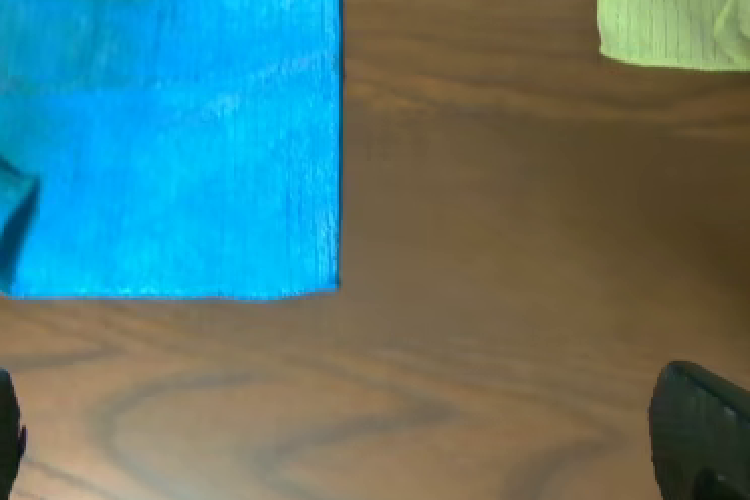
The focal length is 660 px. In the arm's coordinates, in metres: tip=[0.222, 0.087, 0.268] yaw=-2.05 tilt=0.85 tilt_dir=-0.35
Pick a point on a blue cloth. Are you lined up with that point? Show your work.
Blue cloth: at (126, 136)
Going straight down, the gripper lands at: (404, 450)
Offset right in the image ≈ -0.179 m
Offset up in the image ≈ 0.197 m
Image right, in the arm's axes = (cos(yaw), sin(yaw)) = (cos(-2.05), sin(-2.05)) = (-0.461, -0.887)
Image up, in the arm's axes = (-sin(yaw), cos(yaw)) = (0.887, -0.461)
Move = offset right × image right + offset up × image up = -0.179 × (-0.461, -0.887) + 0.197 × (0.887, -0.461) = (0.257, 0.068) m
New position = tip + move = (0.222, 0.087) + (0.257, 0.068) = (0.479, 0.155) m
Distance to move = √(0.257² + 0.068²) = 0.266 m
Lined up (within 0.02 m)? 0.266 ≥ 0.02, so no
